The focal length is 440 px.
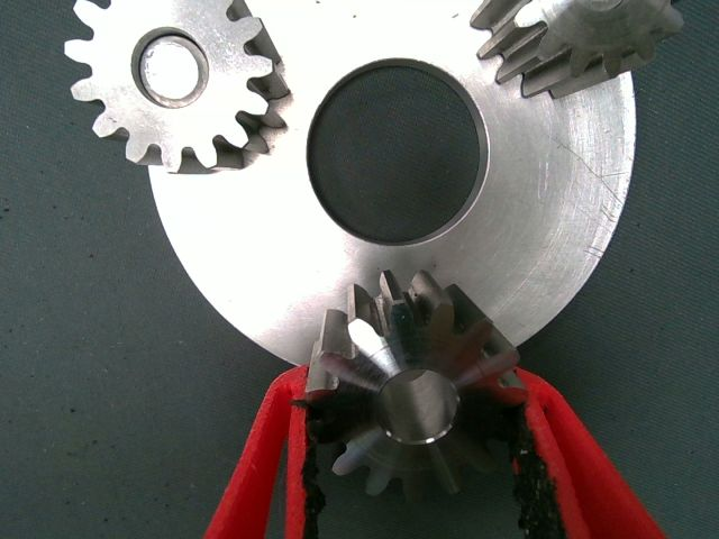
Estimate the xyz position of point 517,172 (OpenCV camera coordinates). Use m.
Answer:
(0.044, -0.030, 0.128)

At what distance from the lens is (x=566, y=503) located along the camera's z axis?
0.214 ft

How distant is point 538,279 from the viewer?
135 millimetres

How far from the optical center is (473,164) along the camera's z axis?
13.3 cm

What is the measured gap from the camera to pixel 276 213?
12.7 centimetres

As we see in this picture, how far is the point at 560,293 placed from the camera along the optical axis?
136 millimetres

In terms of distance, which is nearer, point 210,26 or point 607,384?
point 210,26

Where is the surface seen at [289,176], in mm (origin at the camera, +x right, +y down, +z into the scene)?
(-22, -28, 125)

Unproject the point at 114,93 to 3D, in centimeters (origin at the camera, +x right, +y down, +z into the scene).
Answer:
(-5.4, -3.9, 9.3)

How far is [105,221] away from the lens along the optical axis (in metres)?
0.131

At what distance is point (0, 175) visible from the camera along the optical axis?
126 millimetres

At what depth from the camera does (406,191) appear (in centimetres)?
13.4

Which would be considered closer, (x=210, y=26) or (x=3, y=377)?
(x=210, y=26)

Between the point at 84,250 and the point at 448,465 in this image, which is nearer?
the point at 448,465

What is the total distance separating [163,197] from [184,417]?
73 mm

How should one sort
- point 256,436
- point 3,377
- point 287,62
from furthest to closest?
point 3,377
point 287,62
point 256,436

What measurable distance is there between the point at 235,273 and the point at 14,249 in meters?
0.068

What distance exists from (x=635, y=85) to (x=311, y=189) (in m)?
0.103

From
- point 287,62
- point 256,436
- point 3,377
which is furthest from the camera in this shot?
point 3,377

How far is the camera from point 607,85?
0.124m

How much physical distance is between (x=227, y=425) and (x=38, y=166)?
9.8cm

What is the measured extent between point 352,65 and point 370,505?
146 mm
